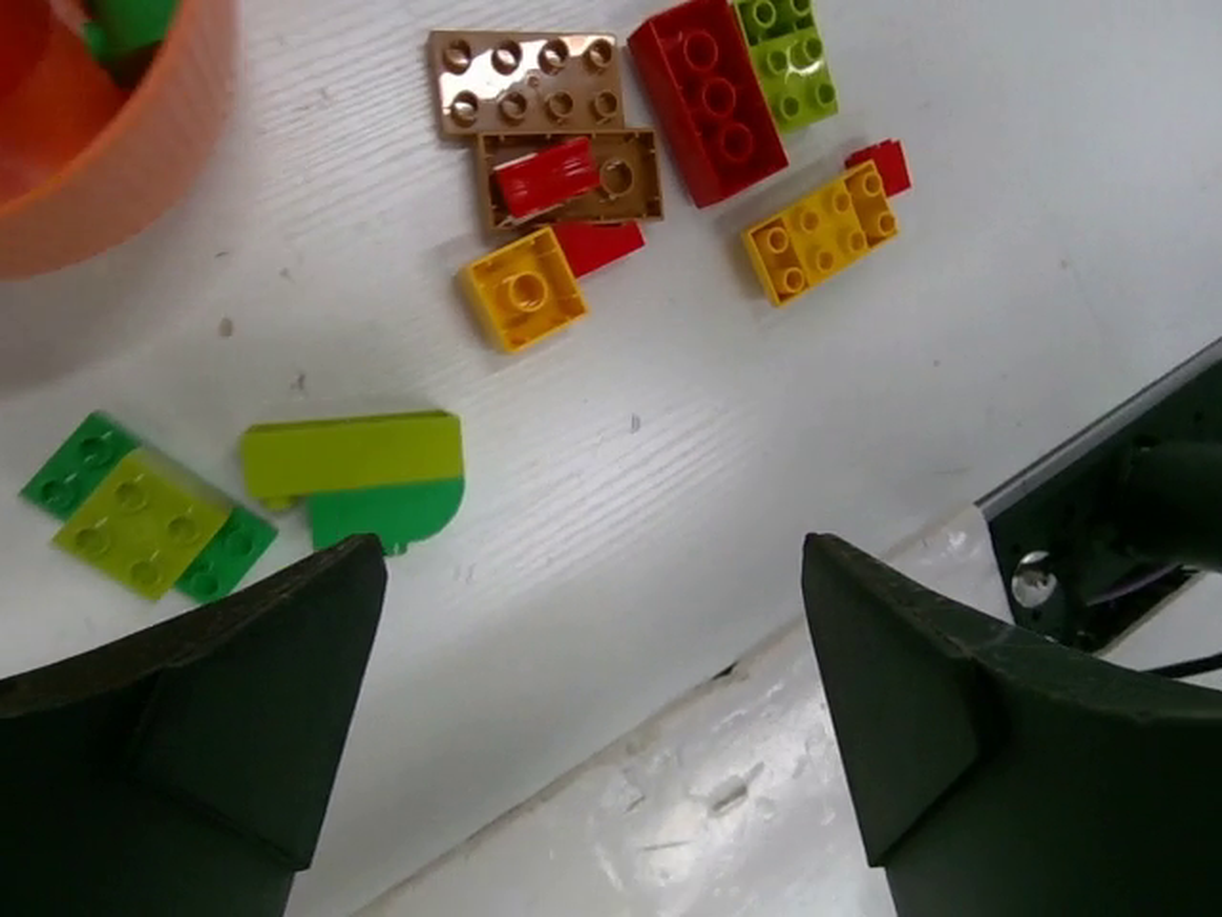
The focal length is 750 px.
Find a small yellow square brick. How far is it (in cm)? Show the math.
Location: (522, 287)
Endpoints: (474, 318), (569, 268)
Apparent span = sqrt((569 - 474)^2 + (318 - 268)^2) = 107 px
Actual span: about 3.5 cm
Distance = focal length * actual span / apparent span = 750 * 3.5 / 107 = 24.5 cm
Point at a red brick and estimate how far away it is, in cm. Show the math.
Location: (709, 98)
Endpoints: (658, 118), (759, 82)
Apparent span = sqrt((759 - 658)^2 + (118 - 82)^2) = 107 px
Actual span: about 3.8 cm
Distance = focal length * actual span / apparent span = 750 * 3.8 / 107 = 26.6 cm
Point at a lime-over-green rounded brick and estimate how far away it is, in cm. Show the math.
Location: (363, 472)
Endpoints: (252, 495), (465, 478)
Apparent span = sqrt((465 - 252)^2 + (495 - 478)^2) = 214 px
Actual span: about 6.2 cm
Distance = focal length * actual span / apparent span = 750 * 6.2 / 214 = 21.7 cm
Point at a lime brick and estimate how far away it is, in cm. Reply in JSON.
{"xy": [787, 58], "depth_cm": 26.5}
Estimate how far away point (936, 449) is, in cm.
34.6
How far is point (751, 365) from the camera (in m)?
0.30
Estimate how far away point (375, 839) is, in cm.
27.7
